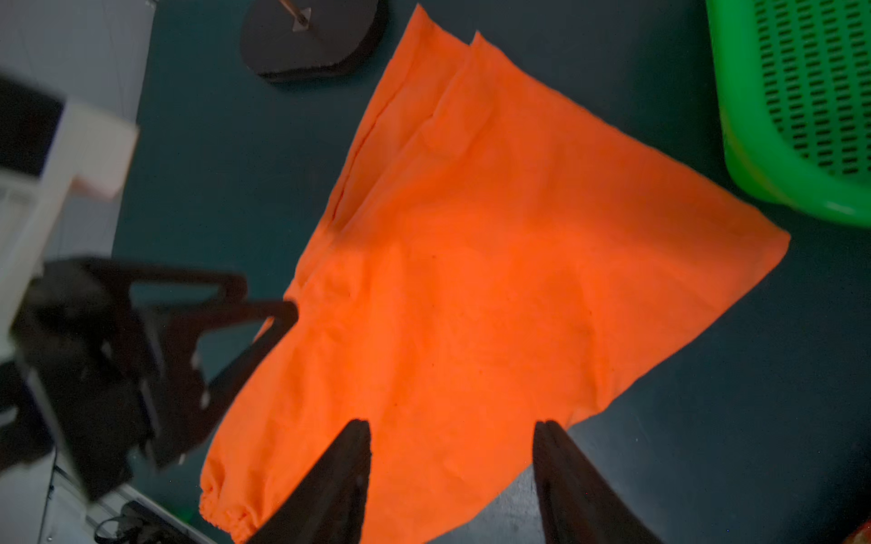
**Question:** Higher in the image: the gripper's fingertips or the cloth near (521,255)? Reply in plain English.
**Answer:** In the image, the cloth near (521,255) appears higher than the gripper's fingertips.

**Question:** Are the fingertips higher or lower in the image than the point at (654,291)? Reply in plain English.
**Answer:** The fingertips are lower in the image.

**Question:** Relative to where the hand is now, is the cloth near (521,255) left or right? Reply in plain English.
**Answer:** right

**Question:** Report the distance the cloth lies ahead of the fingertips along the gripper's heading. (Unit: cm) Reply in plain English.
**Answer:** Looks like 17.9 cm.

